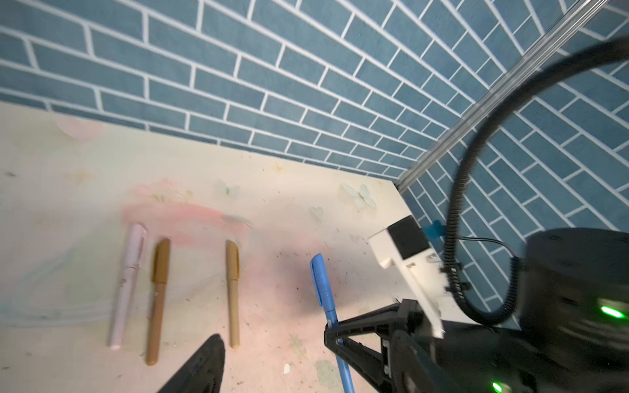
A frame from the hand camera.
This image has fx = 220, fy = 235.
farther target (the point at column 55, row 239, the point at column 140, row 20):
the point at column 140, row 20
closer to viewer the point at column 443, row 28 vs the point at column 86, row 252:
the point at column 86, row 252
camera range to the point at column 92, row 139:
34cm
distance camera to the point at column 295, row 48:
37cm
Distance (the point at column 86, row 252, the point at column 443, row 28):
67cm
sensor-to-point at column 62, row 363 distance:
20cm
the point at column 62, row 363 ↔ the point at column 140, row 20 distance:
38cm
